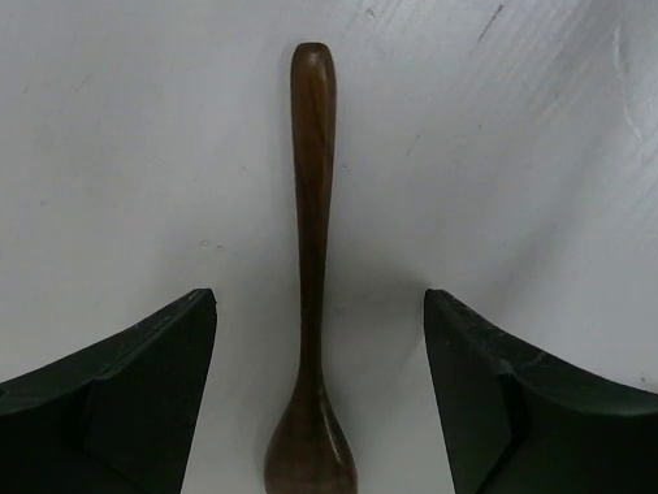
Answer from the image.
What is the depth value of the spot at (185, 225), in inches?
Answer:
6.0 inches
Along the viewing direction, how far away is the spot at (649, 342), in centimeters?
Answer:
14.8 centimeters
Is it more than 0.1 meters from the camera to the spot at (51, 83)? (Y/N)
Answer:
Y
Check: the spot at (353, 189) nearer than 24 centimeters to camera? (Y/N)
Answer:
Y
